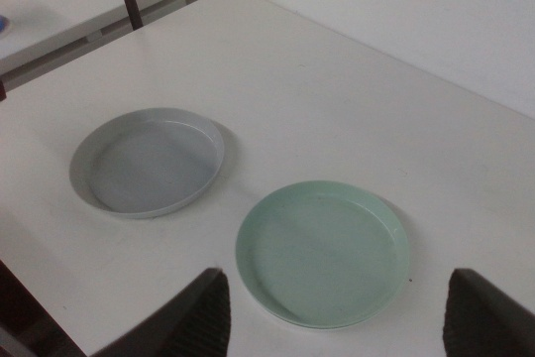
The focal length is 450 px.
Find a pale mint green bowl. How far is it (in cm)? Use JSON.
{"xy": [322, 250], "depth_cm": 49.0}
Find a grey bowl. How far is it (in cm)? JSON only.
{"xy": [149, 161], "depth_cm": 58.0}
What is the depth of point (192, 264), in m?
0.479
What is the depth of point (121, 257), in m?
0.483
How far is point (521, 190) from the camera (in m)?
0.554
